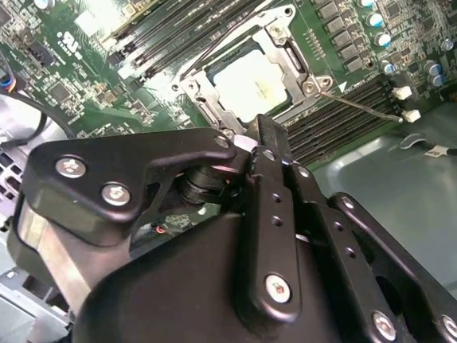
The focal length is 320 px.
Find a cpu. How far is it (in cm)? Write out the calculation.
Pixel: (253, 80)
Edge pixels: (221, 104), (280, 70)
Size in pixels = sqrt((280 - 221)^2 + (104 - 70)^2) = 68 px
Actual size ≈ 4.9 cm
Distance = focal length * actual size / size in pixels = 320 * 4.9 / 68 = 23.1 cm
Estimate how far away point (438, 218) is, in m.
0.175
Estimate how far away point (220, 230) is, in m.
0.081
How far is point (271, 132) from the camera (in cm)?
15.3
